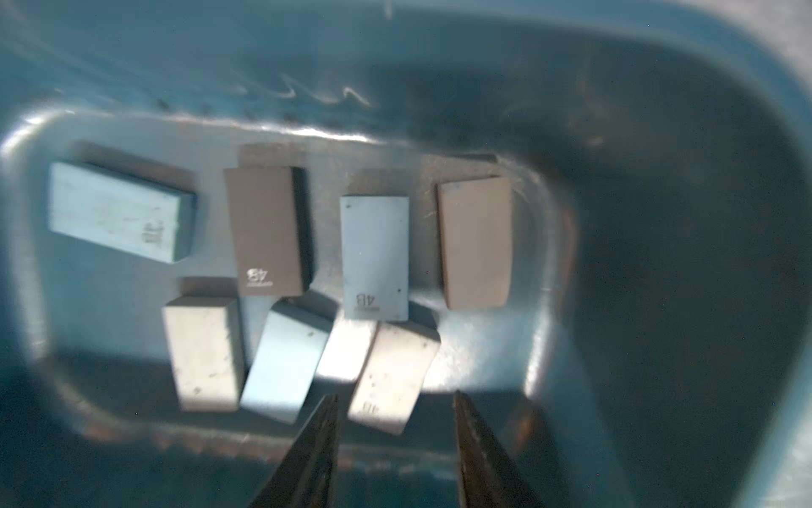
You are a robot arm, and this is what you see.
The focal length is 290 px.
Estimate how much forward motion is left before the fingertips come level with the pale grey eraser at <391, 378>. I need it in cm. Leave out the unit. 1.8
